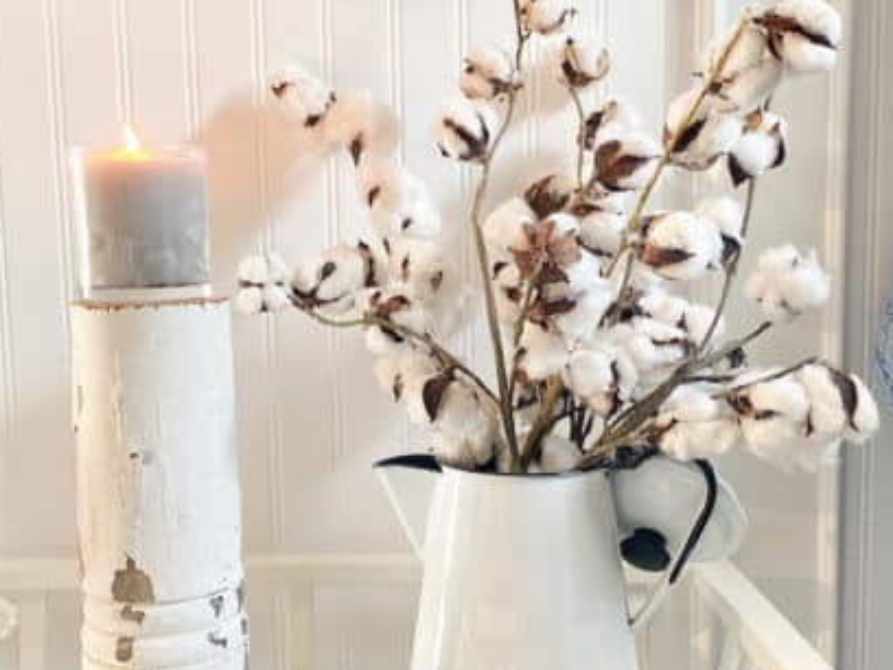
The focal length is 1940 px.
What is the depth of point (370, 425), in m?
1.338
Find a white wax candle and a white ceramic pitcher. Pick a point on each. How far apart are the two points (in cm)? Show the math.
White wax candle: at (141, 217), depth ~ 108.0 cm
White ceramic pitcher: at (541, 594), depth ~ 109.5 cm
Gap in the image plane ~ 30.7 cm
Depth gap = 109.5 - 108.0 = 1.5 cm
Straight-line distance = sqrt(gap in the image plane**2 + depth gap**2) = sqrt(30.7**2 + 1.5**2) = 30.7 cm
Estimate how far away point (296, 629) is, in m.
1.325
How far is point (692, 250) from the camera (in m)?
1.040
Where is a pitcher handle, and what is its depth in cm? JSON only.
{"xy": [683, 546], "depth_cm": 113.7}
